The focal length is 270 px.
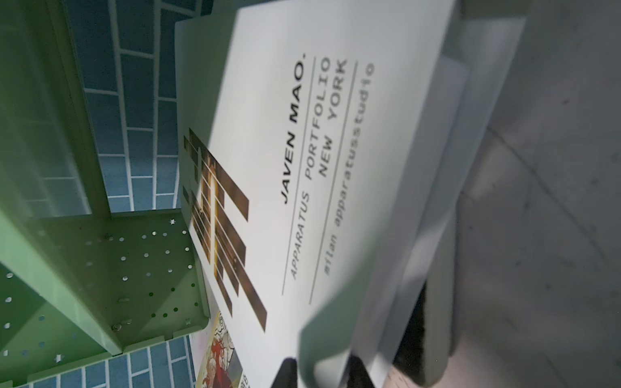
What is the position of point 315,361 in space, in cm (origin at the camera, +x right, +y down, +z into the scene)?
(0.2, 5.1, 8.5)

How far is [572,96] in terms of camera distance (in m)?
0.065

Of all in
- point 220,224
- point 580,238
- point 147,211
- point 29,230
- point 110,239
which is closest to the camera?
point 580,238

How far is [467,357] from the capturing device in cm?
8.8

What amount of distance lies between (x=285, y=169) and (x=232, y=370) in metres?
0.203

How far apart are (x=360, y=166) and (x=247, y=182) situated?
0.072 m

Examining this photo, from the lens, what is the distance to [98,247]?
41.8 cm

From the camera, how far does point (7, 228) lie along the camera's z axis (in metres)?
0.081

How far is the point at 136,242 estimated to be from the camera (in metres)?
0.447

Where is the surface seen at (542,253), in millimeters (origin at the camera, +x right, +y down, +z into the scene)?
(61, 15, 70)

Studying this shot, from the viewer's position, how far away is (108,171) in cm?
51.4

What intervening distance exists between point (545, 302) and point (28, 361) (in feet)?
1.656

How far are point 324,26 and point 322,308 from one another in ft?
0.245

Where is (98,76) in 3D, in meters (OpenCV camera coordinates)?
(-0.278, -0.143, 0.375)

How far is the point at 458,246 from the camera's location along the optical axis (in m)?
0.089

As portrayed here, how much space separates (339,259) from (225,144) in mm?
100

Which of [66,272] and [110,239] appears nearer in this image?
[66,272]

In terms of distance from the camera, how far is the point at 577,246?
6.4cm

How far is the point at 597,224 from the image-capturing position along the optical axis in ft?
0.201

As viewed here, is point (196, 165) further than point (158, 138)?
No

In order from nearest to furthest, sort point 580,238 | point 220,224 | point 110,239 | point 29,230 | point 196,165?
1. point 580,238
2. point 29,230
3. point 220,224
4. point 196,165
5. point 110,239

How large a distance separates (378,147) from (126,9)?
0.392 m
